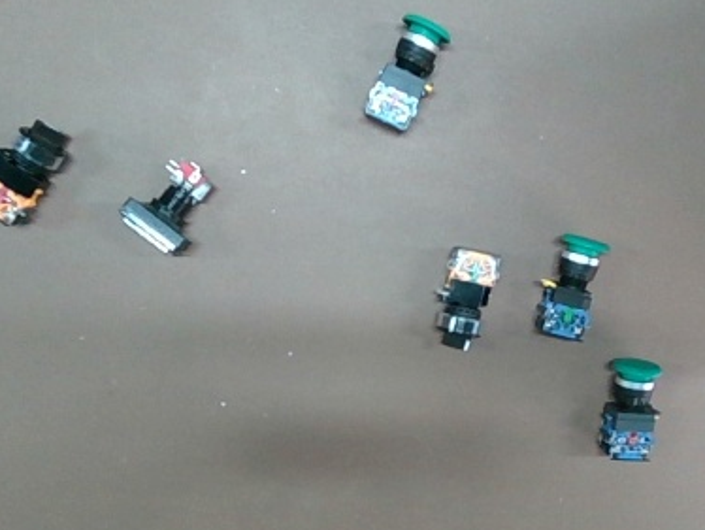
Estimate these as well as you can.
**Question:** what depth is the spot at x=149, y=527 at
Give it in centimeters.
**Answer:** 58.4

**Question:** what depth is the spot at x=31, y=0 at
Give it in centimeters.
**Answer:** 55.1

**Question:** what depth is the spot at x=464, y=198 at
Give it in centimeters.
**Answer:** 56.6

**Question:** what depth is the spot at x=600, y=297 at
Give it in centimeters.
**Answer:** 57.3

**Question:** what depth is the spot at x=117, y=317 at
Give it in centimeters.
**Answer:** 57.0

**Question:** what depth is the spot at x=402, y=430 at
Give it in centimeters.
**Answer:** 58.0

